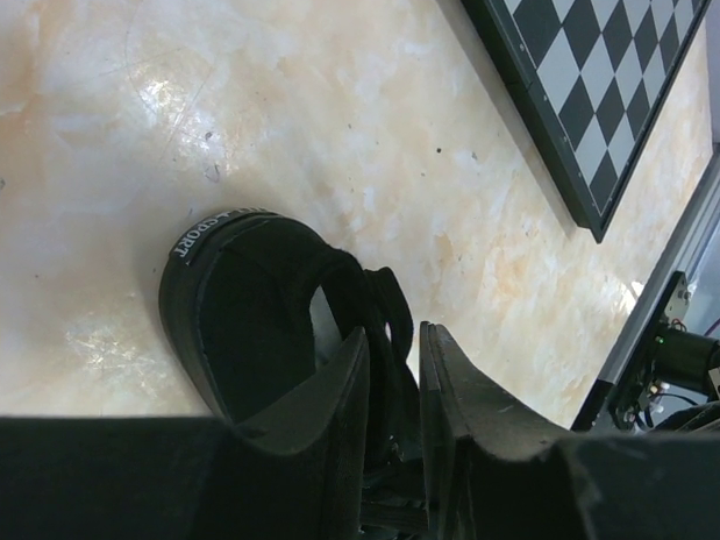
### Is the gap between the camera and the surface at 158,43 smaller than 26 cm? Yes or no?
Yes

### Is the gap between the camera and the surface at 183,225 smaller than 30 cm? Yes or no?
Yes

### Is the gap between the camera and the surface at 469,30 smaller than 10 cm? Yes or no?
No

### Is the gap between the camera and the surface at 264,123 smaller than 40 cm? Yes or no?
Yes

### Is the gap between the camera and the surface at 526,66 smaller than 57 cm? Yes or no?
Yes

